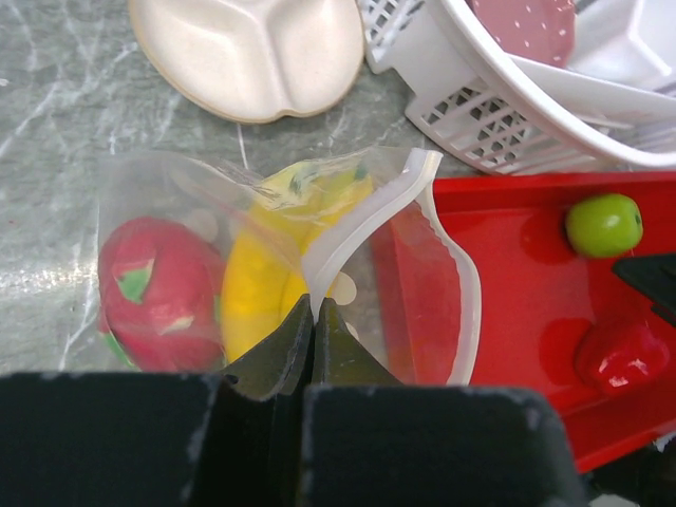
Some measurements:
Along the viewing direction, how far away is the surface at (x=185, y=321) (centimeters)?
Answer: 25.4 centimeters
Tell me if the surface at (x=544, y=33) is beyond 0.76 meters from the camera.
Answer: no
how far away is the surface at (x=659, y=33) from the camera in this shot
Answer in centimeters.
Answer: 49.3 centimeters
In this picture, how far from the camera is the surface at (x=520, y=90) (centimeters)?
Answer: 31.1 centimeters
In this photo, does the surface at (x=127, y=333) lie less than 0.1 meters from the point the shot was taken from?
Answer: no
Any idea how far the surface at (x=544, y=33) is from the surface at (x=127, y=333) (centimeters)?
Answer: 54.3 centimeters
